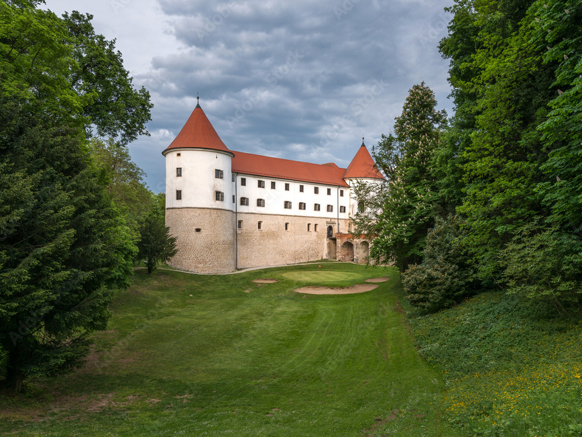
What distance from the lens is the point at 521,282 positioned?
1463 centimetres

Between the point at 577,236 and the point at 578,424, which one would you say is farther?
the point at 577,236

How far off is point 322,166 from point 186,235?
88.0 ft

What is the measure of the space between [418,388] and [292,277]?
26.0 metres

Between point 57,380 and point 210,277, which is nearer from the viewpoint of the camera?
point 57,380

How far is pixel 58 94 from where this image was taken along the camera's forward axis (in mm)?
13822

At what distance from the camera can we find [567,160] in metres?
10.9

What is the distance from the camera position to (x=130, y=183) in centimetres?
3466

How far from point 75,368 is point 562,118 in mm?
18879

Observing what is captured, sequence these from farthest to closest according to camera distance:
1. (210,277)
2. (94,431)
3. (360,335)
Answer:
(210,277)
(360,335)
(94,431)

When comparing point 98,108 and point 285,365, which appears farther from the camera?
point 98,108

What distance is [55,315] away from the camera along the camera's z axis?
9981 millimetres

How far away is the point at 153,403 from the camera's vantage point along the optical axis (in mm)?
11332

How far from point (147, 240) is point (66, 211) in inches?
886

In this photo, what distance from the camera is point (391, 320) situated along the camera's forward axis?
781 inches

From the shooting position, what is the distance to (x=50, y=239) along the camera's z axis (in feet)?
32.3

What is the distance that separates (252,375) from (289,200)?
1517 inches

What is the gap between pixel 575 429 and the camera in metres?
5.80

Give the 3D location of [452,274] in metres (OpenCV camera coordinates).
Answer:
(8.16, 2.80, 17.90)

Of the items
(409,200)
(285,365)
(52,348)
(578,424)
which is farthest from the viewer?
(409,200)

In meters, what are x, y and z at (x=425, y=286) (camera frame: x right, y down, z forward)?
(6.97, 3.51, 18.47)

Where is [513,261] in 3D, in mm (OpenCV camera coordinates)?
(7528, 1448, 11936)

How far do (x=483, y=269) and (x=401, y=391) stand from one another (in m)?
6.52
